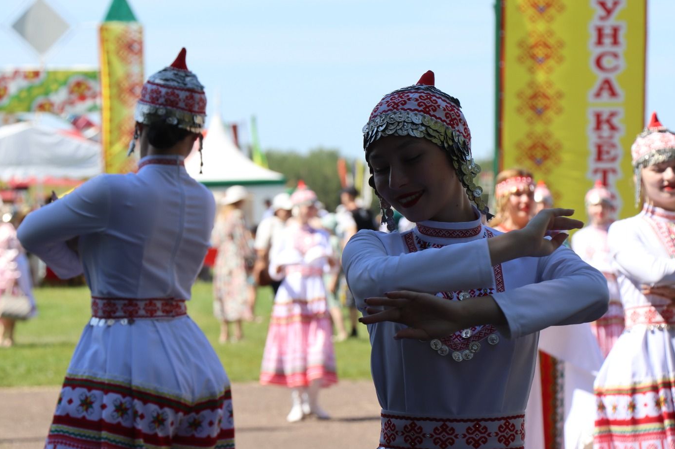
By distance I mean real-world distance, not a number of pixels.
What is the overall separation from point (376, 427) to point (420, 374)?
242 inches

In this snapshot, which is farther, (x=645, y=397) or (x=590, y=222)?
(x=590, y=222)

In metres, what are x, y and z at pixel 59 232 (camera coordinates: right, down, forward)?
(-1.03, 0.03, 3.80)

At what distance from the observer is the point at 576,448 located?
5.50 meters

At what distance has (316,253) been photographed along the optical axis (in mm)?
9721

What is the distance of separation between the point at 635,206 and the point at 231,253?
915 centimetres

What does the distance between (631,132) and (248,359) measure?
684 centimetres

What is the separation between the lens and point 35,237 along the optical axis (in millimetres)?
3815

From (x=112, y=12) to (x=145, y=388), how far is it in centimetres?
1637

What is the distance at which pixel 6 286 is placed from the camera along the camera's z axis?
45.1 feet

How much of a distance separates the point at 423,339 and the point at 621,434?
10.0 ft

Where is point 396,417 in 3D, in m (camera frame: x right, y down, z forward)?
(0.15, 0.48, 2.53)

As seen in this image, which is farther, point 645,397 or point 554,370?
point 554,370

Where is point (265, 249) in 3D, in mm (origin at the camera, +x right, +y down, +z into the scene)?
(-900, 308, 12835)

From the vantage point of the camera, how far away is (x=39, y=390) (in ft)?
34.1

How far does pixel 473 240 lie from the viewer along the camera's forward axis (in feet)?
7.58

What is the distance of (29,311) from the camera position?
13.7 metres

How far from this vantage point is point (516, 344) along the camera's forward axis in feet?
8.11

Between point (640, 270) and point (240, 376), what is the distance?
6.85 metres

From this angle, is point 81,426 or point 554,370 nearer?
point 81,426

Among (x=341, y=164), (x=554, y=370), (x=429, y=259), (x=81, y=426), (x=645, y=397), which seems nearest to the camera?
(x=429, y=259)

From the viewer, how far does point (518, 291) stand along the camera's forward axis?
7.44 feet

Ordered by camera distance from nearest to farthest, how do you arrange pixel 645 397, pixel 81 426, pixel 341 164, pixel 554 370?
pixel 81 426, pixel 645 397, pixel 554 370, pixel 341 164
